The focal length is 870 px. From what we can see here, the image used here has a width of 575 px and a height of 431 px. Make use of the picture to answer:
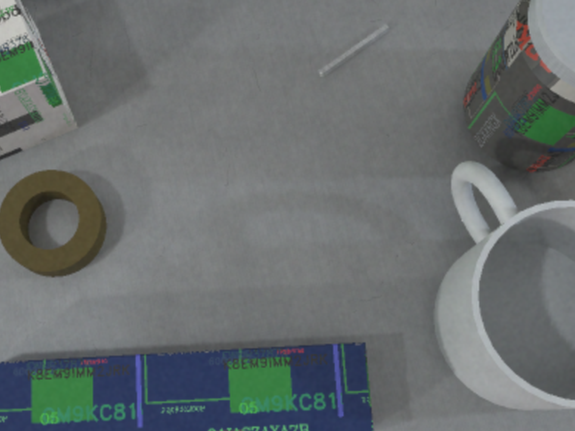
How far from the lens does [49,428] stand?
1.347 feet

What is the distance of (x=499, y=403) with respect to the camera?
1.494 feet

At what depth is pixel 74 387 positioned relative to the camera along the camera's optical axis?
1.363 ft

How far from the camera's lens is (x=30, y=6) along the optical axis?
502mm

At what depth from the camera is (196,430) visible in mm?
414

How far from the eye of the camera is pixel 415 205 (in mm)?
484

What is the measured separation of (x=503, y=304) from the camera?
46.9 centimetres

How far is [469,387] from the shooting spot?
18.10 inches

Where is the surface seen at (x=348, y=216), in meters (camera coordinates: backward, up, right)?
(-0.481, 0.000, 0.033)

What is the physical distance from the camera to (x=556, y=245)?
0.470 m
